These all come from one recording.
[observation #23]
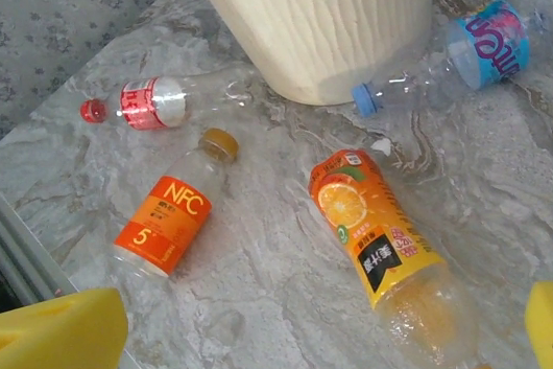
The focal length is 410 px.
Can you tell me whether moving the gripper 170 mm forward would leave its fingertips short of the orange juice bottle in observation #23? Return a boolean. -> False
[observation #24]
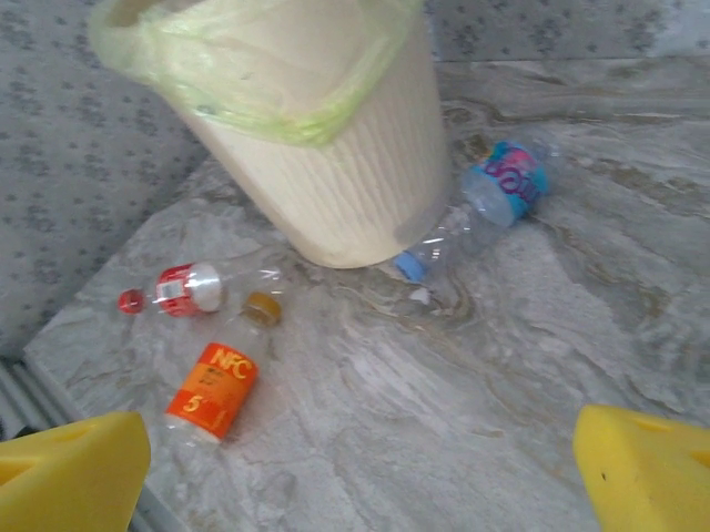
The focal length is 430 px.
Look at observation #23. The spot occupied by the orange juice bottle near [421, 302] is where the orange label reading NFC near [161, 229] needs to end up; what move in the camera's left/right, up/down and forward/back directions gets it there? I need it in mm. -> 206 mm right, then 30 mm down, then 91 mm back.
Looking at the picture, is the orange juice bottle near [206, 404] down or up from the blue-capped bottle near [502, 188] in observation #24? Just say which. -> Down.
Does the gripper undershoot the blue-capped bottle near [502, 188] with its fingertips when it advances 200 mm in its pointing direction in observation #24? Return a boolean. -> True
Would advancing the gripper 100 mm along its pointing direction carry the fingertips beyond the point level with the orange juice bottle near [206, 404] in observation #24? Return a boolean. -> False
